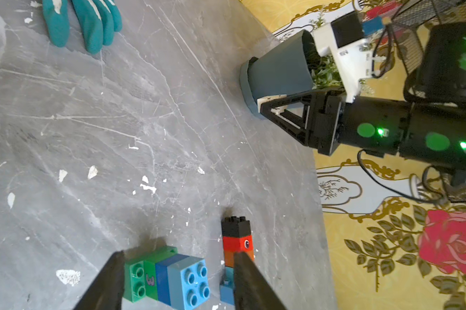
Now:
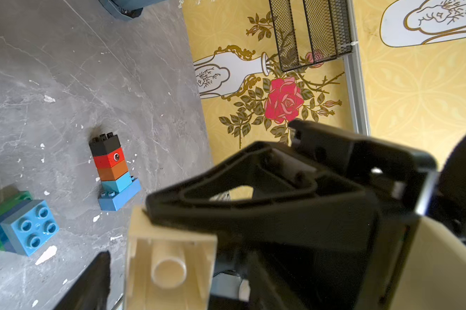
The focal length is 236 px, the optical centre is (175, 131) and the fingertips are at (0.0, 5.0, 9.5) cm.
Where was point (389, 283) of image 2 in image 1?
out of view
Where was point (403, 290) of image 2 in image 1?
out of view
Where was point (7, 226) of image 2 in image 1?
[174, 272]
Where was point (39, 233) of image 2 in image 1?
[196, 293]
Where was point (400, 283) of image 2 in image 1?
out of view
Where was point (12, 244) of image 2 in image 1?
[170, 294]
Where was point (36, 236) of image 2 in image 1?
[194, 294]
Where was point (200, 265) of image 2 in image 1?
out of view
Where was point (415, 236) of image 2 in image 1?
out of view
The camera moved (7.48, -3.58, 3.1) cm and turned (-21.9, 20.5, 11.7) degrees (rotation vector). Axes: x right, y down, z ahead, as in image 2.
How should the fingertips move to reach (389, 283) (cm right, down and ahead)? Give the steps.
Same point in image 1: out of view, so can't triangulate
Depth ≈ 8.6 cm
Right of the camera ≈ 7.8 cm
Down from the camera ≈ 5.2 cm
From the fingertips = (right, down, depth) − fingertips = (7.8, 5.2, 8.6) − (0.0, 5.0, 9.5) = (7.8, 0.2, -0.9) cm
Between the fingers? no
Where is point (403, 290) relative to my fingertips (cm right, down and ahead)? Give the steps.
Same point in image 1: out of view, so can't triangulate
Depth ≈ 8.4 cm
Right of the camera ≈ 8.1 cm
Down from the camera ≈ 5.3 cm
From the fingertips = (right, down, depth) − fingertips = (8.1, 5.3, 8.4) − (0.0, 5.0, 9.5) = (8.1, 0.3, -1.1) cm
Between the fingers? no
